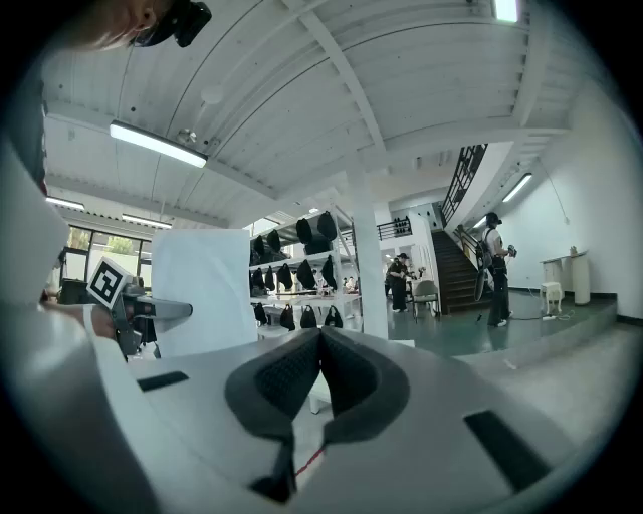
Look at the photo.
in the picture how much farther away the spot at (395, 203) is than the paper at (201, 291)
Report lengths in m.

The distance from the camera to the spot at (395, 203) exceeds that to the paper at (201, 291) by 6.12 m.

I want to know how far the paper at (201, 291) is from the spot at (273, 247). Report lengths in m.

Going straight from the paper at (201, 291) to the spot at (273, 247) covers 1.41 m.

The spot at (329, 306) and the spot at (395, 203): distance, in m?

The 3D distance between the spot at (329, 306) and the spot at (395, 203) comes to 6.76 m.

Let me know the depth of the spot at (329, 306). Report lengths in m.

In this image, the depth of the spot at (329, 306) is roughly 1.21 m.

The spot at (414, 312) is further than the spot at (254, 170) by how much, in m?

The distance from the camera to the spot at (414, 312) exceeds that to the spot at (254, 170) by 0.58 m.

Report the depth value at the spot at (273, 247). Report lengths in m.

The estimated depth of the spot at (273, 247) from the camera is 1.62 m.

